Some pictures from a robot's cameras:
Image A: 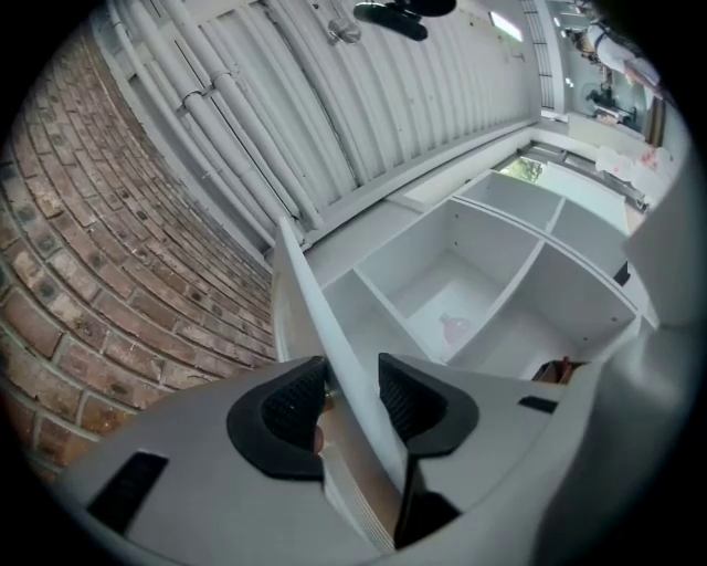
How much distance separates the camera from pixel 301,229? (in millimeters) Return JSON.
{"answer_mm": 1138}
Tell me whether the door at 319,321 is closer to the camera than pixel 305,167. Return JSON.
{"answer": true}
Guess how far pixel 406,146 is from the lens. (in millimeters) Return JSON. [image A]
{"answer_mm": 1265}
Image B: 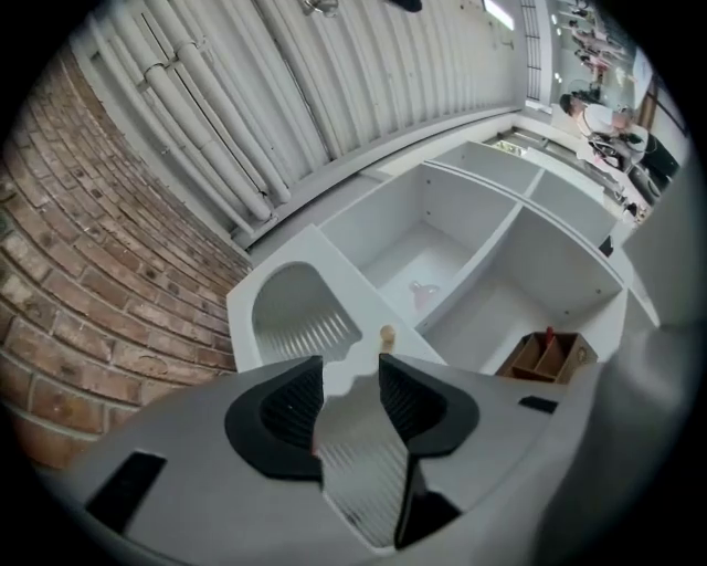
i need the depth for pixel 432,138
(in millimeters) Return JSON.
{"answer_mm": 1200}
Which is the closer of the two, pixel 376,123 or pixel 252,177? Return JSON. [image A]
{"answer": "pixel 252,177"}
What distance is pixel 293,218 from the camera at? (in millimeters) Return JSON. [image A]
{"answer_mm": 1189}
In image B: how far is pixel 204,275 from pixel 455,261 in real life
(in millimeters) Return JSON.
{"answer_mm": 873}
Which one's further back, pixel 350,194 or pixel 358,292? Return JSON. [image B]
{"answer": "pixel 350,194"}
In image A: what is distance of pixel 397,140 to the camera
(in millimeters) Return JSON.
{"answer_mm": 1201}
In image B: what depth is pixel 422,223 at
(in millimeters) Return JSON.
{"answer_mm": 611}
